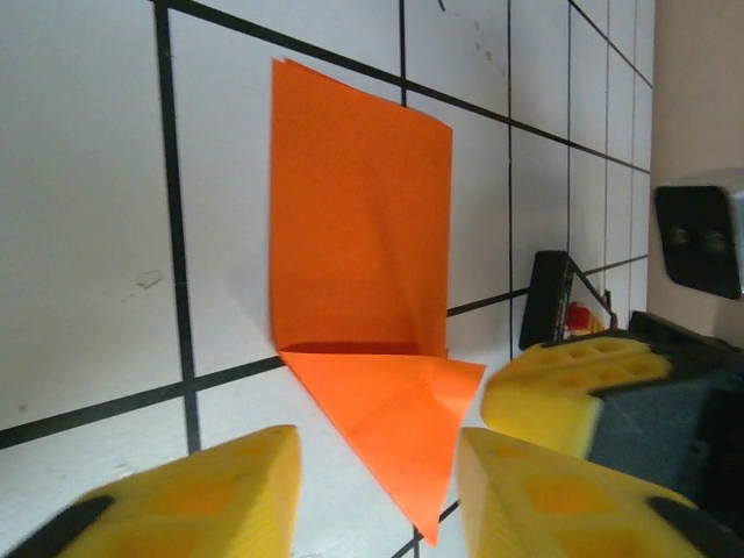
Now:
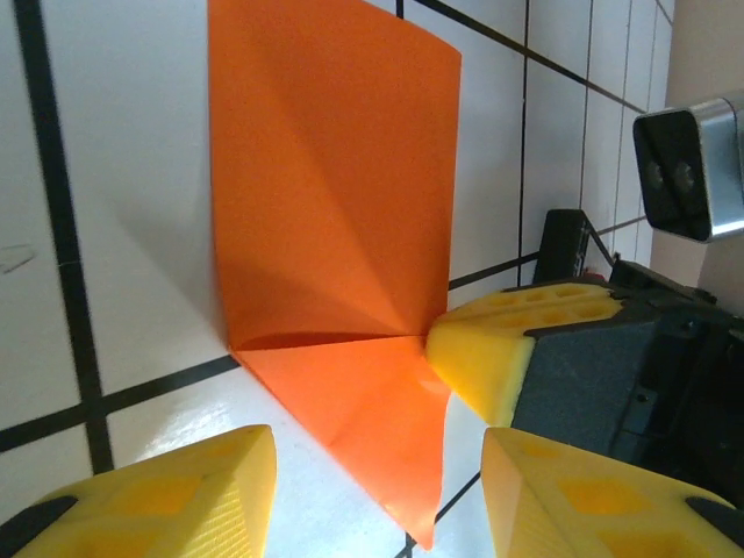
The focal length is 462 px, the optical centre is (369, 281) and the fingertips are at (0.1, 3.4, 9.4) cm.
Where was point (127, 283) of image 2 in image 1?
[214, 299]
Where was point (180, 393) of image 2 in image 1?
[244, 381]
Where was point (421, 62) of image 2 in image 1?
[421, 138]
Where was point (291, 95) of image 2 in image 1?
[326, 169]
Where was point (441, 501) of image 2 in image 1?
[445, 502]
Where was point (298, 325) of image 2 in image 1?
[328, 338]
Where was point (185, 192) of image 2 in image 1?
[253, 237]
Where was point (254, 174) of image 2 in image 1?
[299, 226]
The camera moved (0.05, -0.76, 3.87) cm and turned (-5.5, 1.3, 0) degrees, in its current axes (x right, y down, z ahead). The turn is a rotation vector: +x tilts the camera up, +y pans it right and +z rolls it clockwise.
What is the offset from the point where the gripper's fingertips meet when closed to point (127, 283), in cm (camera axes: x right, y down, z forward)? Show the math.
Same point in image 1: (214, 299)
Lens distortion: small
Without the rotation = (214, 299) rotated by (5.5, -1.3, 0) degrees = (202, 255)
Parallax in x = 202 - 127 = 75 px
Pixels from centre = 202 - 369 = -167 px
Depth = (focal length · move right - pixels from centre · move ahead) / parallax = (462 · 0.05 - (-167) · 3.87) / 75 = (23.1 - (-646.29)) / 75 = 669.39 / 75 = 8.9 cm
Right of the camera = (x - centre x) · depth / focal length = (127 - 369) · 8.9 / 462 = -4.7 cm
Down from the camera = (y - centre y) · depth / focal length = (283 - 281) · 8.9 / 462 = 0.0 cm
From the fingertips = (right, down, depth) - fingertips = (-4.7, 0.0, 8.9) - (0.1, 3.4, 9.4) = (-4.8, -3.4, -0.5) cm
If I closed now, would that point be between the fingertips? no
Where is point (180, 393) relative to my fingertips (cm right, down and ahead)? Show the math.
Same point in image 1: (244, 381)
Lens distortion: small
Without the rotation = (244, 381) rotated by (5.5, -1.3, 0) degrees = (235, 336)
Parallax in y = 336 - 393 = -57 px
Pixels from centre = 336 - 281 = 55 px
Depth = (focal length · move down - pixels from centre · move ahead) / parallax = (462 · (-0.76) - 55 · 3.87) / (-57) = (-351.12 - 212.85) / (-57) = -563.97 / (-57) = 9.9 cm
Right of the camera = (x - centre x) · depth / focal length = (180 - 369) · 9.9 / 462 = -4.1 cm
Down from the camera = (y - centre y) · depth / focal length = (393 - 281) · 9.9 / 462 = 2.4 cm
From the fingertips = (right, down, depth) - fingertips = (-4.1, 2.4, 9.9) - (0.1, 3.4, 9.4) = (-4.2, -1.0, 0.5) cm
If I closed now, would that point be between the fingertips? maybe
